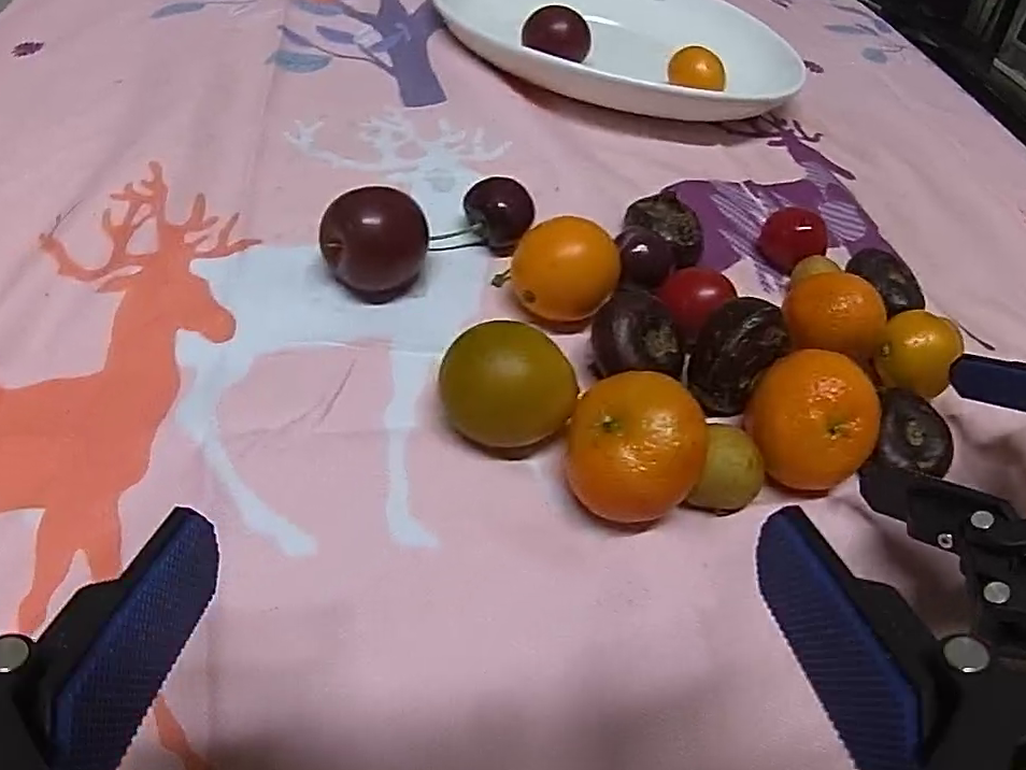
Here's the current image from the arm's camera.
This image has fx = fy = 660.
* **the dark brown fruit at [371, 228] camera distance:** 224 millimetres
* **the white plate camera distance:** 466 millimetres
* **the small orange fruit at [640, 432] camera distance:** 172 millimetres
